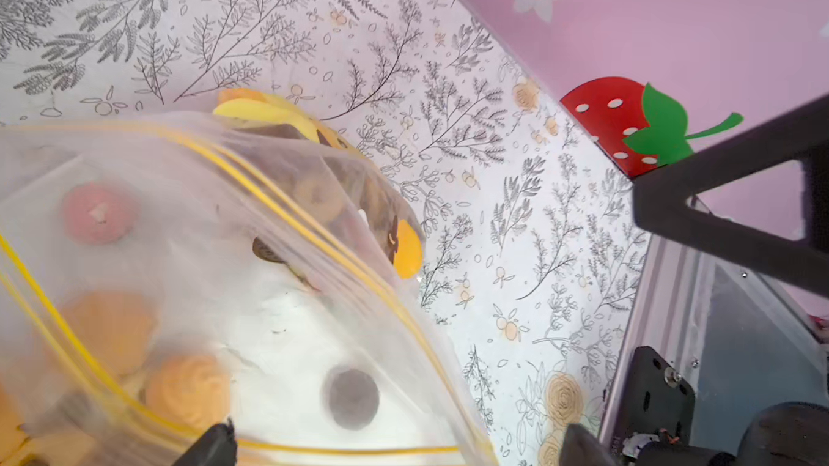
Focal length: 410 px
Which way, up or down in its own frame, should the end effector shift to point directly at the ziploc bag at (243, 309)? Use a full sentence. In the gripper's own frame, the vertical direction toward the ziploc bag at (243, 309) is down.
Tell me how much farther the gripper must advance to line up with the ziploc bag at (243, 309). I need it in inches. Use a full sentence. Depth-wise, along the approach, the ziploc bag lies in front of the fingers by 4.7 inches.
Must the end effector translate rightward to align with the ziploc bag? No.
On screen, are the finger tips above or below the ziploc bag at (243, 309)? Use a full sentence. In the image, the finger tips are below the ziploc bag at (243, 309).
